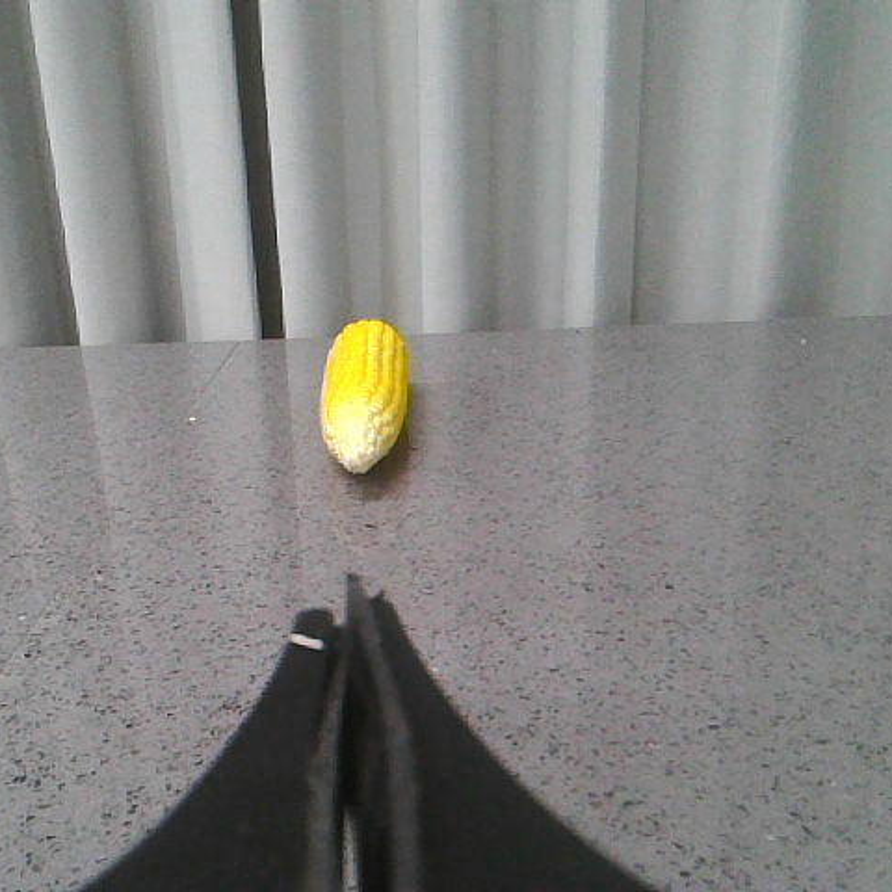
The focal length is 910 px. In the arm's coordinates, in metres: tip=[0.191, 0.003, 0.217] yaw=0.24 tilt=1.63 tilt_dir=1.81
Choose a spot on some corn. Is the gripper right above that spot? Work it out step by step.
Corn: pixel (365, 394)
Going straight down, the gripper lands: below the image
Offset right in the image ≈ 0.004 m
Offset up in the image ≈ 0.342 m
Image right, in the arm's axes = (cos(yaw), sin(yaw)) = (cos(0.24), sin(0.24)) = (0.971, 0.238)
Image up, in the arm's axes = (-sin(yaw), cos(yaw)) = (-0.238, 0.971)
Move = offset right × image right + offset up × image up = 0.004 × (0.971, 0.238) + 0.342 × (-0.238, 0.971) = (-0.078, 0.333) m
New position = tip + move = (0.191, 0.003) + (-0.078, 0.333) = (0.113, 0.336) m
Distance to move = √((-0.078)² + 0.333²) = 0.342 m
Lined up (within 0.02 m)? 0.342 ≥ 0.02, so no
